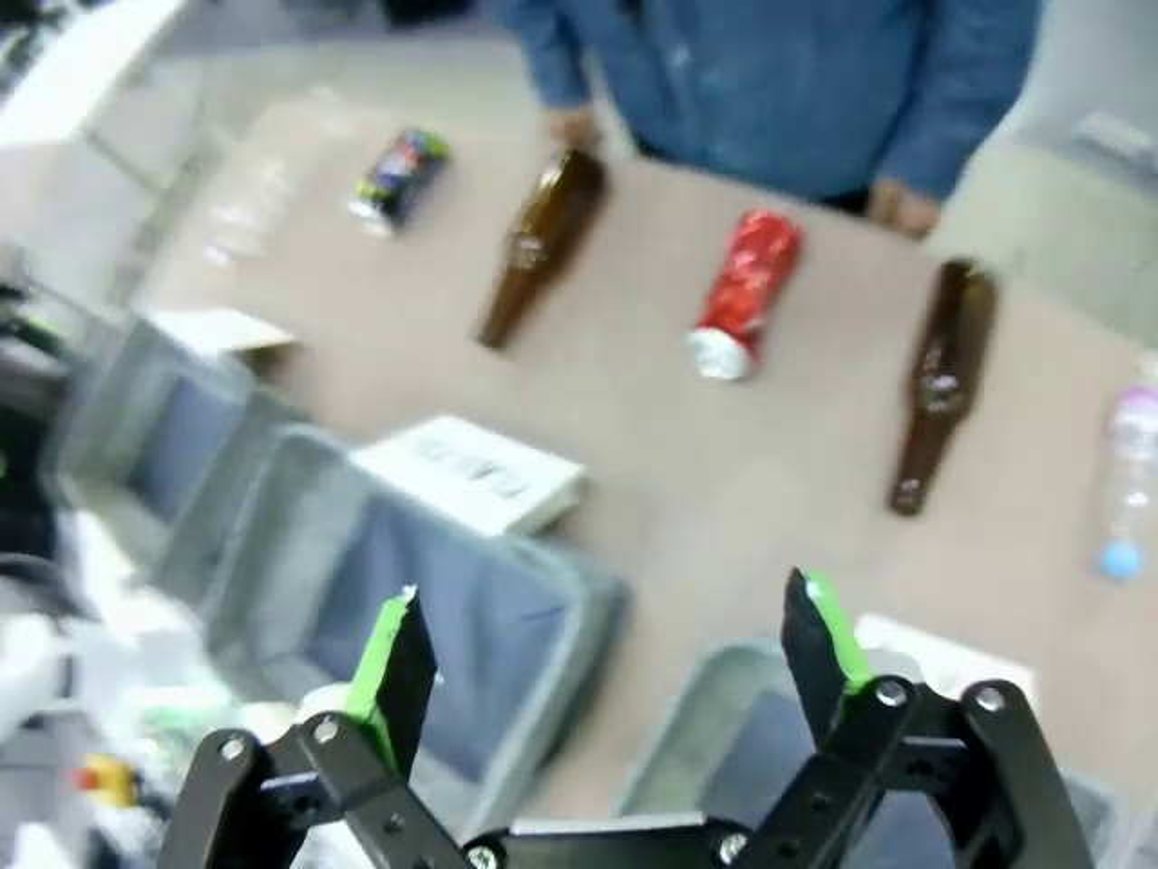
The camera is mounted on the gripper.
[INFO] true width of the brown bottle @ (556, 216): 50 mm.
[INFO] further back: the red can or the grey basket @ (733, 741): The red can.
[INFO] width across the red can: 43 mm.
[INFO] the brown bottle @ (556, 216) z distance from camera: 533 mm.
